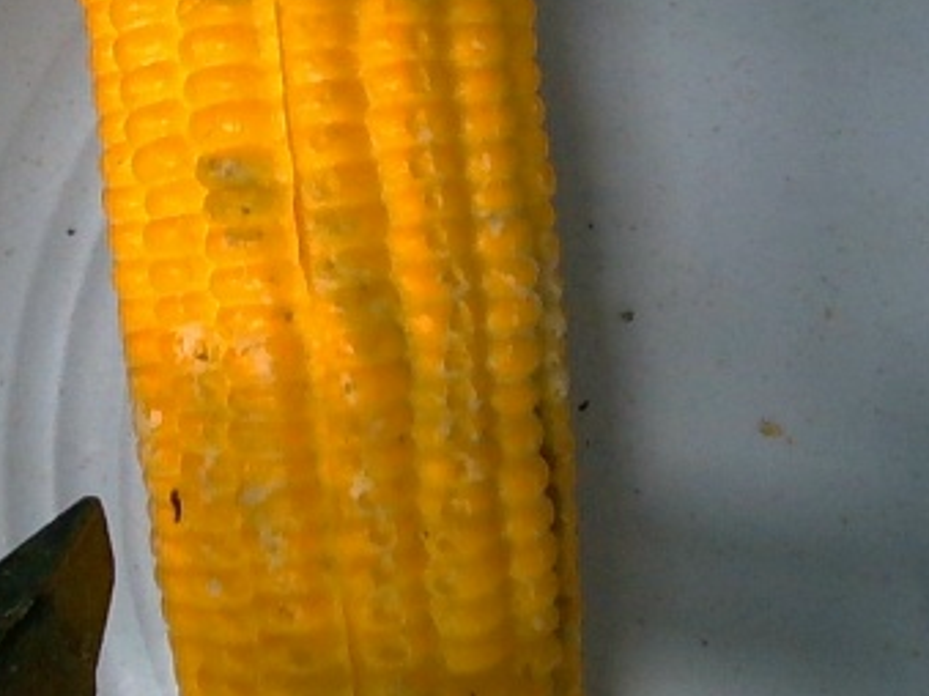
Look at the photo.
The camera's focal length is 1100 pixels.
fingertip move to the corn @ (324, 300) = left by 2.0cm; up by 1.7cm; forward by 1.3cm
